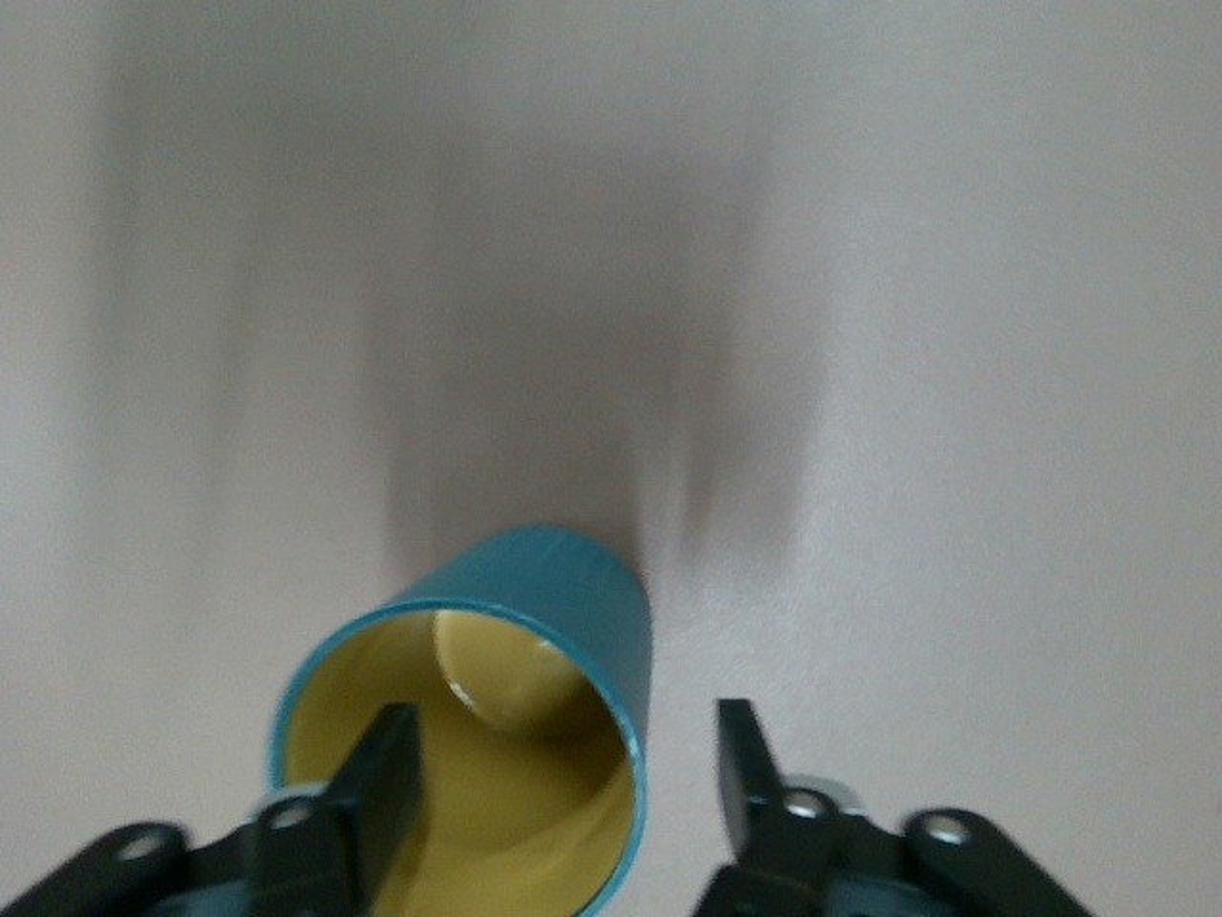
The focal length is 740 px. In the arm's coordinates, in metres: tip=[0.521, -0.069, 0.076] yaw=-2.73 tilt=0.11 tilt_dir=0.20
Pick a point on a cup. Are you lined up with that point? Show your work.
Cup: pixel (520, 650)
Where the gripper would land: (605, 624)
Offset right in the picture ≈ -0.026 m
Offset up in the picture ≈ -0.008 m
Picture right, in the arm's axes = (cos(yaw), sin(yaw)) = (cos(-2.73), sin(-2.73)) = (-0.916, -0.400)
Picture up, in the arm's axes = (-sin(yaw), cos(yaw)) = (0.400, -0.916)
Move = offset right * picture right + offset up * picture up = -0.026 * (-0.916, -0.400) + (-0.008) * (0.400, -0.916) = (0.021, 0.018) m
New position = tip + move = (0.521, -0.069) + (0.021, 0.018) = (0.542, -0.051) m
Length of the move = sqrt(0.021^2 + 0.018^2) = 0.028 m
Lined up (within 0.02 m)? 0.028 >= 0.02, so no
